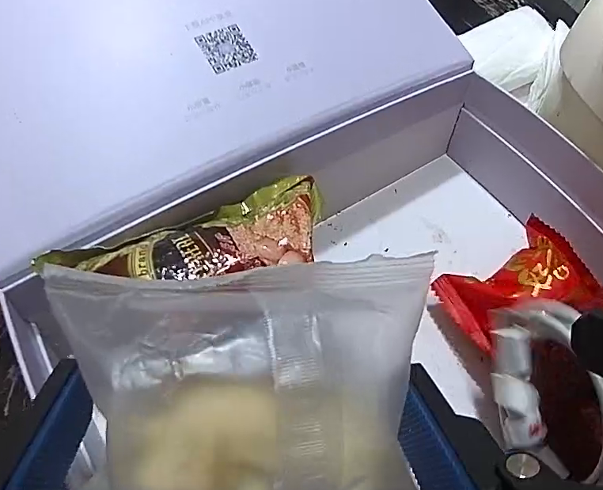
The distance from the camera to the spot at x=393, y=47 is 7.7 inches.
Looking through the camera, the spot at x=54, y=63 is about 5.9 inches away.
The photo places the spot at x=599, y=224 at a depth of 7.4 inches.
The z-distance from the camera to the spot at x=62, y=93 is 5.8 inches.
